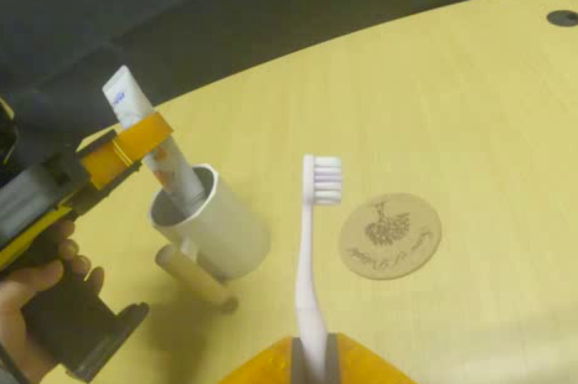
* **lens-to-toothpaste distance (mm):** 312
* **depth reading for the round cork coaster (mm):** 356
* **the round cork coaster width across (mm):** 94
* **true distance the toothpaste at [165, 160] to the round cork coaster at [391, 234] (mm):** 212
